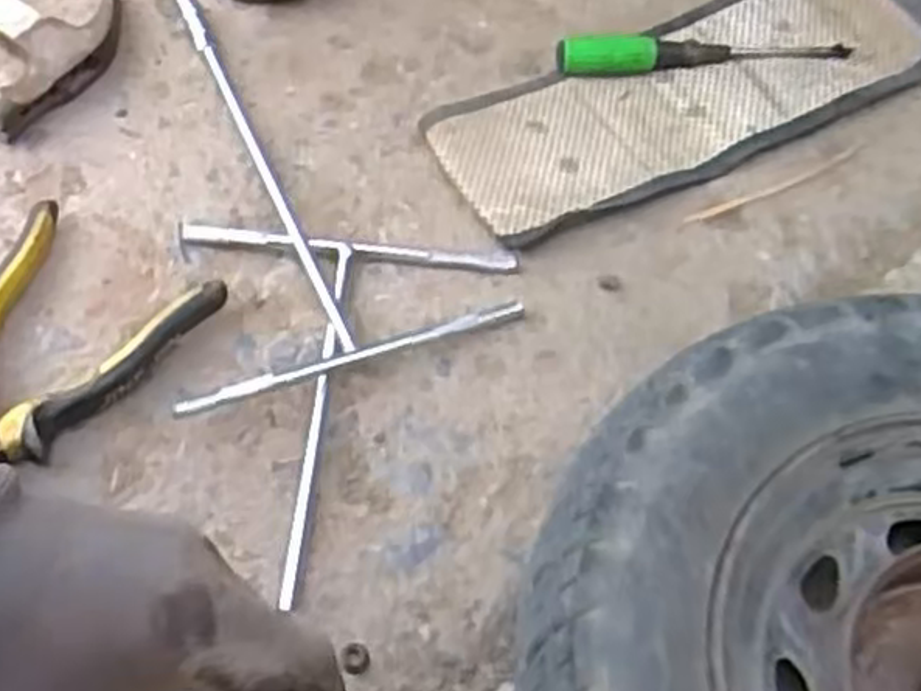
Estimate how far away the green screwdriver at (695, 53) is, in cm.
65.6
